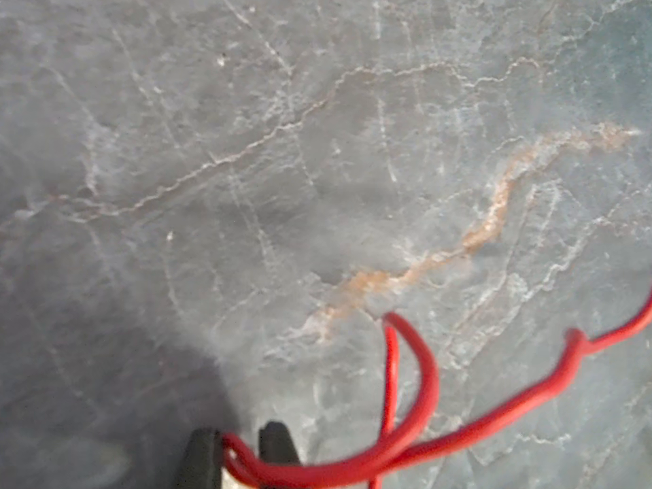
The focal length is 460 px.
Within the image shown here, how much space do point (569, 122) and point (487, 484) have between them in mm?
121

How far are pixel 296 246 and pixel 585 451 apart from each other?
0.143m

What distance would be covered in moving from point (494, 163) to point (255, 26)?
0.093 m

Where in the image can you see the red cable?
(489, 421)

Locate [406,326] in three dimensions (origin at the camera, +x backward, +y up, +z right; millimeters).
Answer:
(-139, -20, 21)

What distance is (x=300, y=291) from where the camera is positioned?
116 mm

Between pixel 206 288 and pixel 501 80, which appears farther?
pixel 501 80

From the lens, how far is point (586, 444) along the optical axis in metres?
0.195

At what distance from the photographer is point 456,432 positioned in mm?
149

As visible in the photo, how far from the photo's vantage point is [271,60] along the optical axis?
10.9cm

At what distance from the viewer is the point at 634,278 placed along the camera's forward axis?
0.714ft

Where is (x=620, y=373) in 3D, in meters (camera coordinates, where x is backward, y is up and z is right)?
(-0.210, -0.044, 0.109)

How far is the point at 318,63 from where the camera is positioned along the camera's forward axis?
11.7 cm

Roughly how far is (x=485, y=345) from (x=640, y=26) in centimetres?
15.7

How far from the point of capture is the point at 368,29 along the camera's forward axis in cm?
12.8

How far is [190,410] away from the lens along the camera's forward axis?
99mm

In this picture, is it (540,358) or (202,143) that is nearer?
(202,143)

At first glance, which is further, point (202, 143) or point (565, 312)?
point (565, 312)
